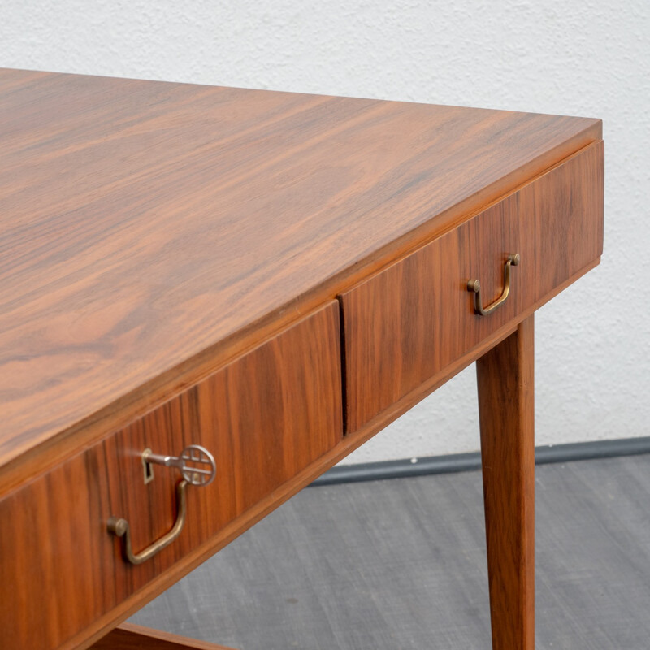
Question: What's the depth to the key in lock @ (184, 463) (inches)? Tell me briefly.
Answer: The range from the camera to the key in lock @ (184, 463) is 34.7 inches.

